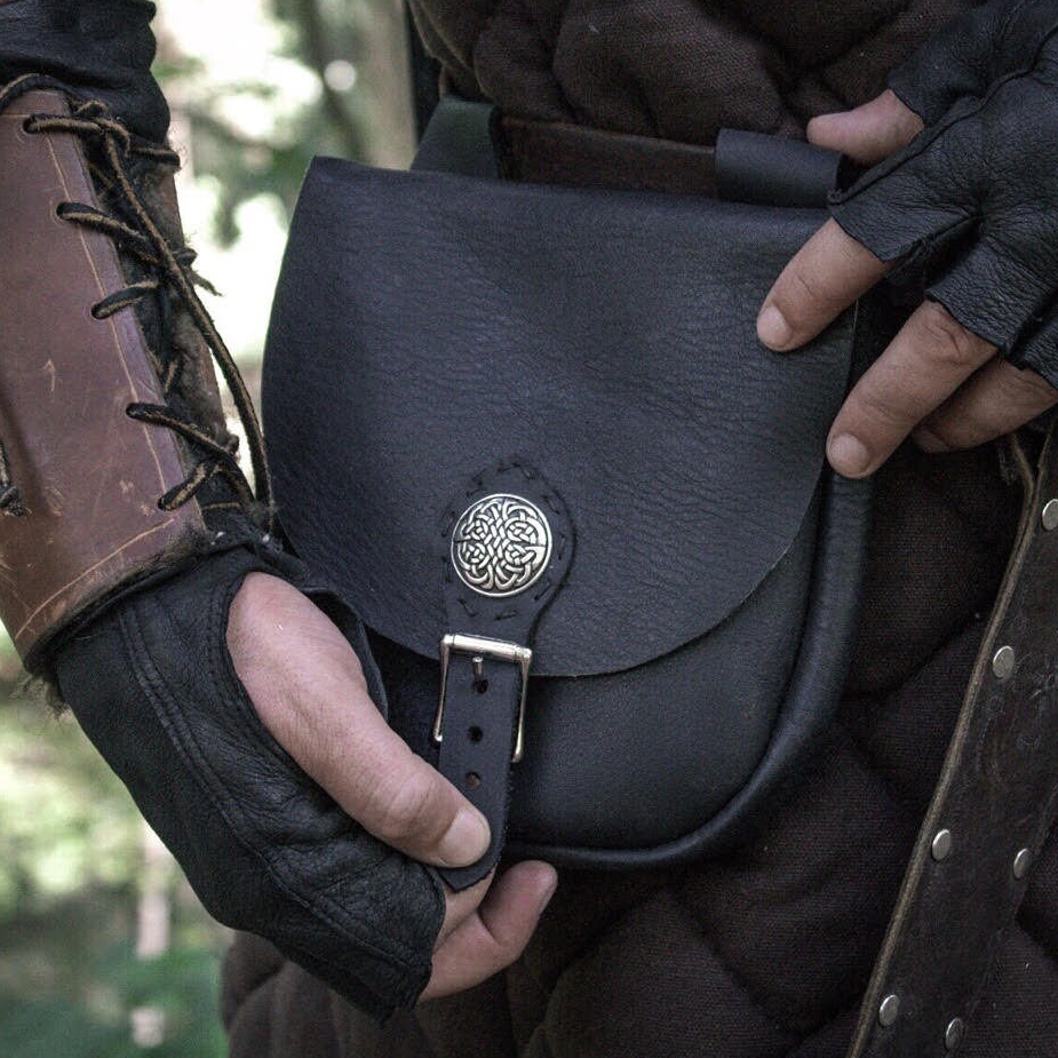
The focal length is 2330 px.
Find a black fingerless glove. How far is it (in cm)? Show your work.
Location: (248, 782)
Edges: (124, 596), (395, 1005)
Size in pixels = √((395 - 124)² + (1005 - 596)²) = 491 px
Physical size ≈ 12.4 cm
Distance from the camera = focal length × physical size / size in pixels = 2330 × 12.4 / 491 = 58.8 cm
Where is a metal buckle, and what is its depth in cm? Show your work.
Location: (479, 667)
Edges: (464, 634), (523, 756)
Size in pixels = √((523 - 464)² + (756 - 634)²) = 136 px
Physical size ≈ 3.6 cm
Distance from the camera = focal length × physical size / size in pixels = 2330 × 3.6 / 136 = 61.7 cm
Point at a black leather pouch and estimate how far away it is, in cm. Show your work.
Location: (572, 492)
Edges: (456, 118), (715, 848)
Size in pixels = √((715 - 456)² + (848 - 118)²) = 775 px
Physical size ≈ 20.5 cm
Distance from the camera = focal length × physical size / size in pixels = 2330 × 20.5 / 775 = 61.6 cm
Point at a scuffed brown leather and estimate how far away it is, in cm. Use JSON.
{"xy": [16, 313], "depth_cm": 61.4}
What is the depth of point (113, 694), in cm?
59.7
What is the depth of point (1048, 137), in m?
0.56
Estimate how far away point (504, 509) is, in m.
0.62
